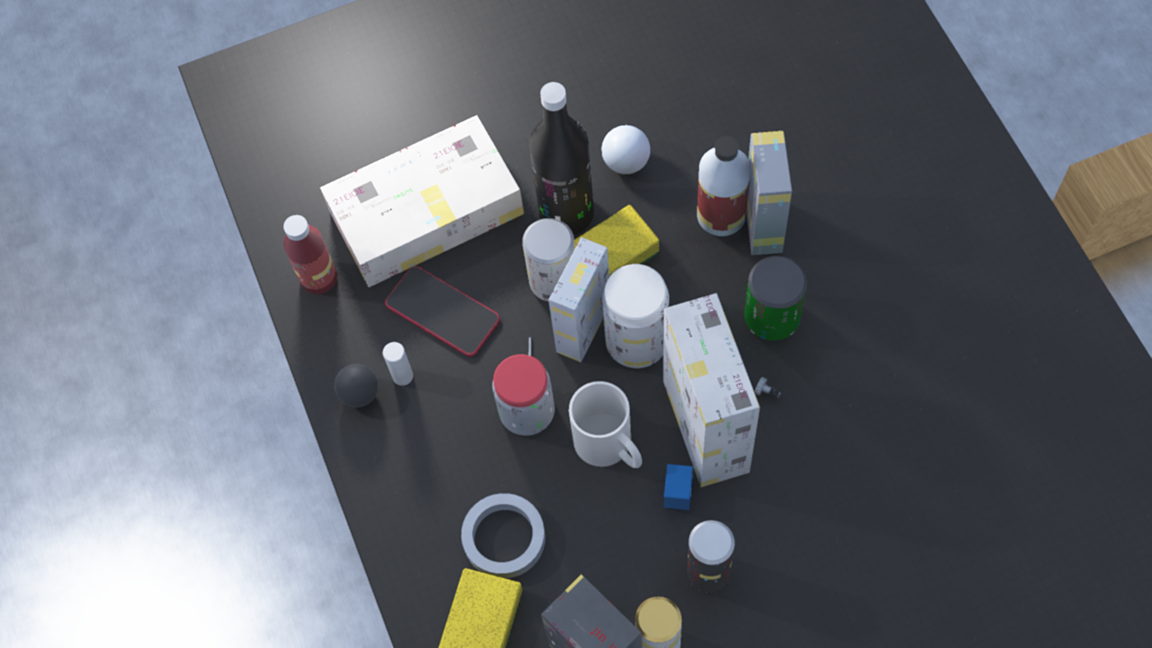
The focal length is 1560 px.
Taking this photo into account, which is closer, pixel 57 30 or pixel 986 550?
pixel 986 550

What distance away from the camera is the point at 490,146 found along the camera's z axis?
2.134 m

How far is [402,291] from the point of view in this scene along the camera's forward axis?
2116 mm

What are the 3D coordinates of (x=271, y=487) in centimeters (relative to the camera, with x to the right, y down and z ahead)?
(-56.0, 30.0, 287.6)

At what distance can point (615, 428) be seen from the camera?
6.642 ft

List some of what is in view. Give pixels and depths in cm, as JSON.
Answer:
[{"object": "cylinder", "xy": [397, 363], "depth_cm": 200.3}, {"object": "can", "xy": [710, 556], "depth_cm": 181.4}]

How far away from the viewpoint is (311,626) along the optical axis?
2764 millimetres

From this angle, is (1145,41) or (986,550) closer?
(986,550)

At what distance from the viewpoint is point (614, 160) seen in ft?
7.019

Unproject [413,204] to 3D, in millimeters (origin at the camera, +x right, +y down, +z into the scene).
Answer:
(-218, -161, 2102)

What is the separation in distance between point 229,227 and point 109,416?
442 mm

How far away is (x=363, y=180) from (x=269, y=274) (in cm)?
18.5

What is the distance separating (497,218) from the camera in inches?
84.26

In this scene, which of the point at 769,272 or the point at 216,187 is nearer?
the point at 769,272

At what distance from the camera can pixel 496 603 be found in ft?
6.262

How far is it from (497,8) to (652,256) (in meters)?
0.473

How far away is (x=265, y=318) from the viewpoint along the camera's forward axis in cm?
301.9

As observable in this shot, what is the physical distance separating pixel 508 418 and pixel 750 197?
441 mm
